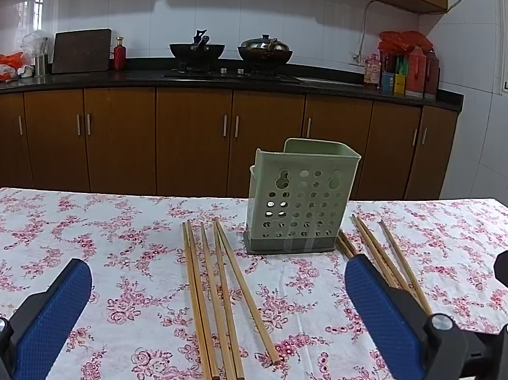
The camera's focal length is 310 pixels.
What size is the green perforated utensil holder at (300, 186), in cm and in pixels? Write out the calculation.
Physical span ≈ 15.6 cm
Edge pixels: (297, 252), (308, 139)
Apparent span = √((308 - 297)² + (252 - 139)²) = 114 px
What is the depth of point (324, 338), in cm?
25.9
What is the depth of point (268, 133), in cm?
156.4
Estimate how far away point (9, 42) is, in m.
1.77
